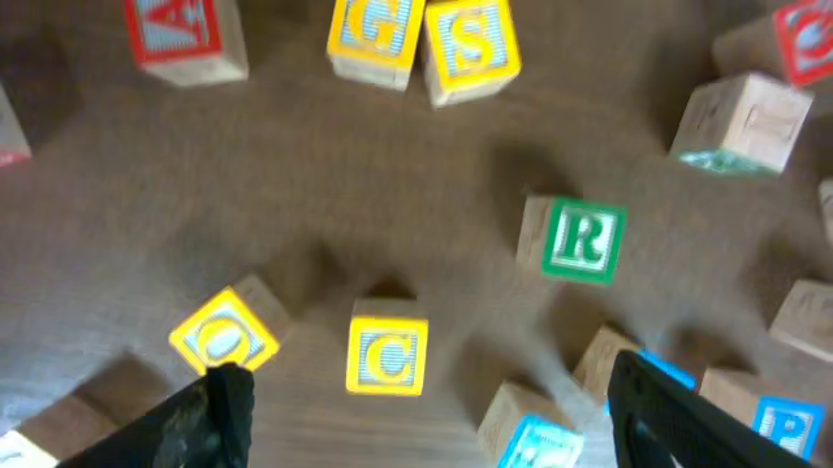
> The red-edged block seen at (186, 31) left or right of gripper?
Left.
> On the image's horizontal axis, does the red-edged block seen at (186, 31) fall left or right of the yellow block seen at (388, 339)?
Left.
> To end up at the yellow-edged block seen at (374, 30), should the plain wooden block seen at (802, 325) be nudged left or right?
Left.
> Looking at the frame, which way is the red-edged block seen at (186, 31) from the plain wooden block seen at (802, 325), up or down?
Up.
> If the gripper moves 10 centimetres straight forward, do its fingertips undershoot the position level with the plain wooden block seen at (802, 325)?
No.
